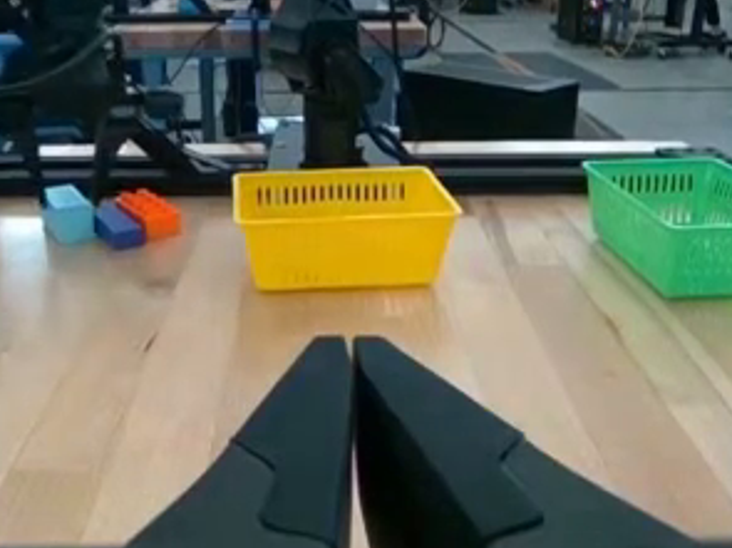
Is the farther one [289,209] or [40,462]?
[289,209]

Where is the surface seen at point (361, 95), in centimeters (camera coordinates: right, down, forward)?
(-0.6, -16.1, 71.9)

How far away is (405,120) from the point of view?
2862 mm

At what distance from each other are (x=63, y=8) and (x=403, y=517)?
22.72 inches

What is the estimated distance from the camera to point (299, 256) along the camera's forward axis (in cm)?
54.0

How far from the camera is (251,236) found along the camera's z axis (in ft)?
1.723

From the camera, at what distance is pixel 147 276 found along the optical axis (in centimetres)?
57.4

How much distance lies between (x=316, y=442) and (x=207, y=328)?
0.441 metres

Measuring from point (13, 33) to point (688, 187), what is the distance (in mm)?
550

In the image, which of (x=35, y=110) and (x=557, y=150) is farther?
(x=557, y=150)

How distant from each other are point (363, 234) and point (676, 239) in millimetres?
199

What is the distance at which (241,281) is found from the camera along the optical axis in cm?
57.0

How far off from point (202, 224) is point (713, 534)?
0.454m

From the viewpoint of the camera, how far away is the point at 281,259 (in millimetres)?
539

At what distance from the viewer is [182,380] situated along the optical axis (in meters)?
0.447

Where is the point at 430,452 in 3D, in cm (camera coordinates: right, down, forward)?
(0.5, 1.6, 7.3)

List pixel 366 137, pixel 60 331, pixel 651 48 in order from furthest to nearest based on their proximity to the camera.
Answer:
pixel 651 48
pixel 366 137
pixel 60 331

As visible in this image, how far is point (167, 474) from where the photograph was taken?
37.1 cm

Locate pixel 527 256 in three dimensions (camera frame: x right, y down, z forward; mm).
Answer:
(120, -14, 628)

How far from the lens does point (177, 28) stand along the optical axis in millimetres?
1952

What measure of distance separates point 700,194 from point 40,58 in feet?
1.731

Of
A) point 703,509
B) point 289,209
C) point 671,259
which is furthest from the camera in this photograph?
point 289,209

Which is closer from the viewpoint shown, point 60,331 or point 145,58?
point 60,331
